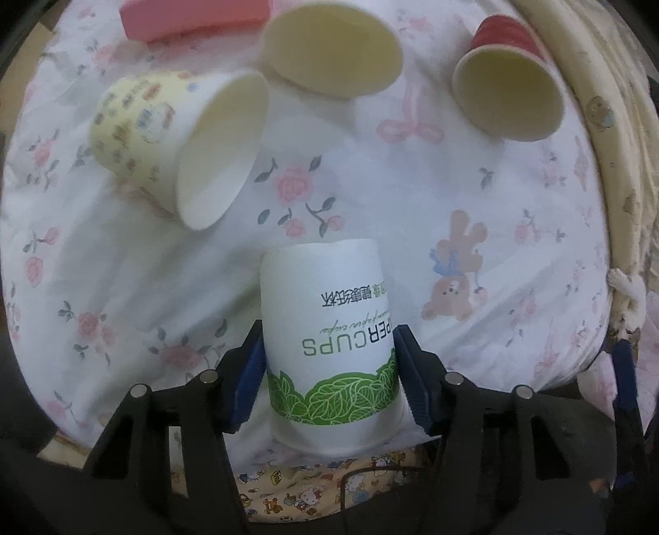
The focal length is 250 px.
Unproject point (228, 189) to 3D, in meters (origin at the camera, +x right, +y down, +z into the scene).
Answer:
(-0.052, -0.038, 0.118)

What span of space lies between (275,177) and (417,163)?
88 mm

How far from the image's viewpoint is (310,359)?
84mm

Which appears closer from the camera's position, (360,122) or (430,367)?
(430,367)

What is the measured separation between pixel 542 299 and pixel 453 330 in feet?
0.41

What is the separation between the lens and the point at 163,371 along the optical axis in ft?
0.40

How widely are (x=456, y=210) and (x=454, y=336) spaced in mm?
89

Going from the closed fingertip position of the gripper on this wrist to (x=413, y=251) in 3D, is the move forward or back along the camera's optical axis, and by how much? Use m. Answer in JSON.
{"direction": "forward", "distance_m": 0.022}

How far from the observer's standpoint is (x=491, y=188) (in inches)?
6.38

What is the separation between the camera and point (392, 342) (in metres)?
0.10

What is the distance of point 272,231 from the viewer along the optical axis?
0.13 m

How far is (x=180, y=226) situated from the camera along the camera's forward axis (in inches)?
4.60

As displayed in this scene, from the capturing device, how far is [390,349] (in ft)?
0.31

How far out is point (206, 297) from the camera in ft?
0.41

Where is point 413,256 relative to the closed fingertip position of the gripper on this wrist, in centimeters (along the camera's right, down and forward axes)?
(5.2, -4.0, 2.2)

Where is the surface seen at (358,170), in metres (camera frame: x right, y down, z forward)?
(0.016, -0.054, 0.140)

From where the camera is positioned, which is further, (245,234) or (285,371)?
(245,234)

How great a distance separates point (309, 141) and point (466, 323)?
16.2 cm

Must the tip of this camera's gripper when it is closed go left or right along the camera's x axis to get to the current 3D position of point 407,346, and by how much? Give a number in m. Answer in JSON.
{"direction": "right", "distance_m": 0.031}

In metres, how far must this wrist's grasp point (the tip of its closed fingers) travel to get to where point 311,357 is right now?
0.05

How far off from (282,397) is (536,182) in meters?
0.26

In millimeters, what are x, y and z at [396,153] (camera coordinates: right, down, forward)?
(41, -68, 142)

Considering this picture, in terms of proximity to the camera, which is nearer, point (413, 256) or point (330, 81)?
point (330, 81)

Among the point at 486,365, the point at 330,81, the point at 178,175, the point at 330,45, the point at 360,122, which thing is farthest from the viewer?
the point at 486,365

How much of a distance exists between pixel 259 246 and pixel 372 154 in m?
0.08

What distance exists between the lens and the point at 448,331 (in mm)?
161

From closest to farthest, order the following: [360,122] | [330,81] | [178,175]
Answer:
[178,175], [330,81], [360,122]
